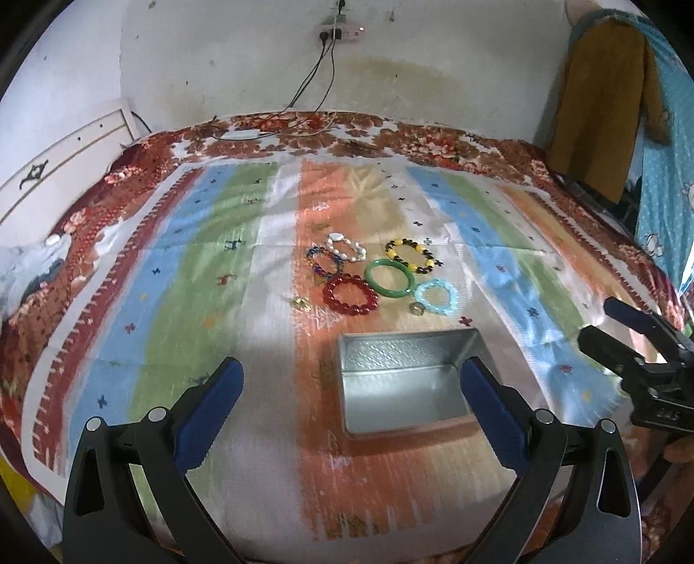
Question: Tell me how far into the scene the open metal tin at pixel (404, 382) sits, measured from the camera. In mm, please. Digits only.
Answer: 266

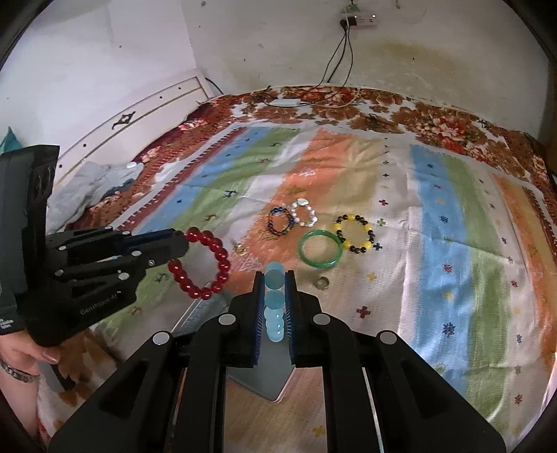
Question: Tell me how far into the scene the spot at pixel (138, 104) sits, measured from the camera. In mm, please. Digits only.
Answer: 770

